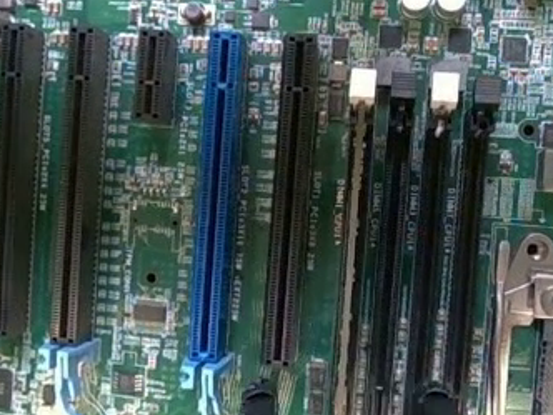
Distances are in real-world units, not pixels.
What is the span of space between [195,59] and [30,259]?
0.08 meters

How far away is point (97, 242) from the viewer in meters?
0.19

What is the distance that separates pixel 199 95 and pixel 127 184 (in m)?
0.03

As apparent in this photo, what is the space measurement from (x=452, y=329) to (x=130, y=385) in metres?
0.09

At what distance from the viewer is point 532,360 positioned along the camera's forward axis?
17.5 cm

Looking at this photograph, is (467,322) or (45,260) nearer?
(467,322)

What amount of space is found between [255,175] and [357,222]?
3.2 cm

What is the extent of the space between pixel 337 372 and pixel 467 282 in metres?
0.04

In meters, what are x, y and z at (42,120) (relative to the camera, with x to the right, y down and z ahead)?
(-0.069, -0.026, 0.196)

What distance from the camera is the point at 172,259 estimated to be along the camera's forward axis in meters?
0.19

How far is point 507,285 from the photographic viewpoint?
17.6 centimetres

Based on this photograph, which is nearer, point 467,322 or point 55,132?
point 467,322

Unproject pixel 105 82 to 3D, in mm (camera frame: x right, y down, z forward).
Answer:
(-50, -36, 193)

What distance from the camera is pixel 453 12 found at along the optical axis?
0.17m

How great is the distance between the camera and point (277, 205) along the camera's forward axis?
0.18 meters

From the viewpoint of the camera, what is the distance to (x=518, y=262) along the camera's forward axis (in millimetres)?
176

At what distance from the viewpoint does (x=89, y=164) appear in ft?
0.62

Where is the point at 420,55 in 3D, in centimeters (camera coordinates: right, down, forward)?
(4.0, -4.2, 18.1)

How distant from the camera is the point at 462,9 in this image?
0.17 meters
